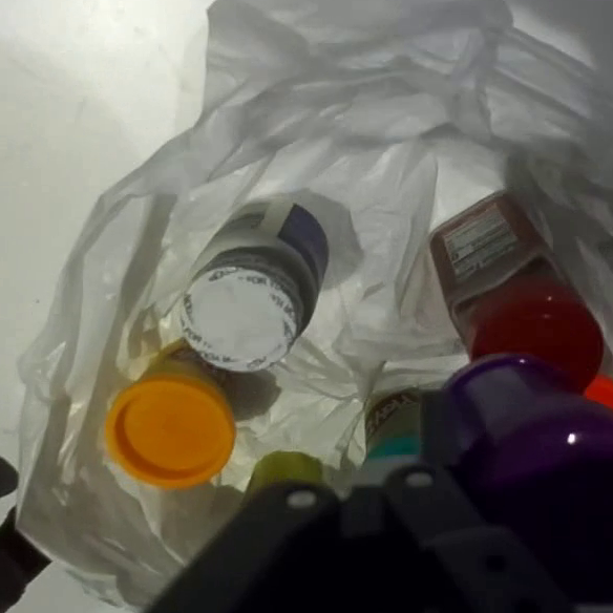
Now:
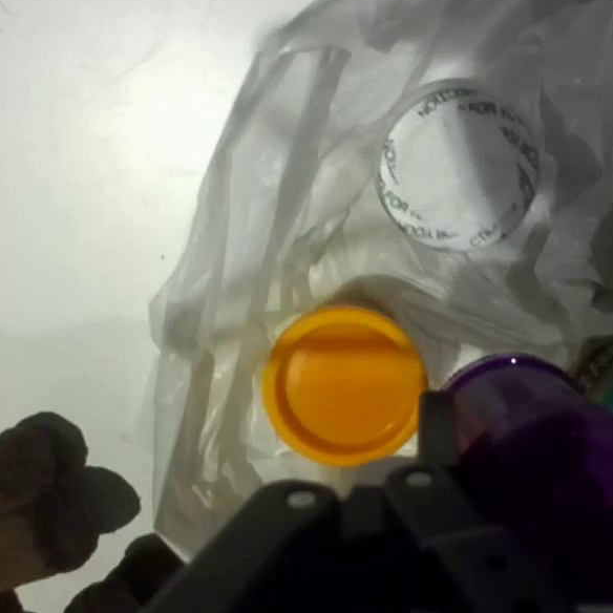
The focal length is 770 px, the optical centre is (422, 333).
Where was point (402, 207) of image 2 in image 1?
[197, 339]
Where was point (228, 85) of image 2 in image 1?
[95, 173]
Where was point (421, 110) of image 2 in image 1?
[212, 275]
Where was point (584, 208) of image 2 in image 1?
[377, 299]
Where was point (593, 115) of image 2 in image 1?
[390, 228]
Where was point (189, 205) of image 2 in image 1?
[61, 261]
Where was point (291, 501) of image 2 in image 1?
on the gripper
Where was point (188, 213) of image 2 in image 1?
[60, 267]
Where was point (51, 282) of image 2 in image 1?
out of view
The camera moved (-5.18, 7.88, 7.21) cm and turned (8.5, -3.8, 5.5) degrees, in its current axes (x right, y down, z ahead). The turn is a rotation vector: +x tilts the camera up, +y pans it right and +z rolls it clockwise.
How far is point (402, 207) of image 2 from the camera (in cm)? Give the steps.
Match in image 1: (197, 339)
Lens distortion: small
Without the rotation = (197, 339) rotated by (-8.5, 3.8, -5.5) degrees = (256, 472)
Shift in y = 472 - 207 = 265 px
Pixels from centre = 472 - 333 = 139 px
Depth = (focal length · move down - pixels from centre · move ahead) / shift = (770 · 7.88 - 139 · 7.21) / 265 = (6067.6 - 1002.19) / 265 = 5065.41 / 265 = 19.1 cm
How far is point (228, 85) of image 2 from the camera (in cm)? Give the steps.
Match in image 1: (95, 173)
Lens distortion: small
Without the rotation = (95, 173) rotated by (-8.5, 3.8, -5.5) degrees = (151, 320)
Shift in y = 320 - 85 = 235 px
Pixels from centre = 320 - 333 = -13 px
Depth = (focal length · move down - pixels from centre · move ahead) / shift = (770 · 7.88 - (-13) · 7.21) / 235 = (6067.6 - (-93.73)) / 235 = 6161.33 / 235 = 26.2 cm
